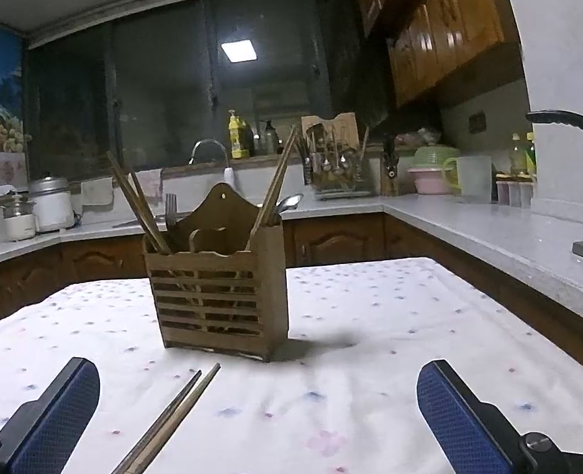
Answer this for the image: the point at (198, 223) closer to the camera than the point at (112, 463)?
No
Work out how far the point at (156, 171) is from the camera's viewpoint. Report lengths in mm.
Depth: 1973 mm.
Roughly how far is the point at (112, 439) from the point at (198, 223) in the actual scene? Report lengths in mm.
They're about 273 mm apart.
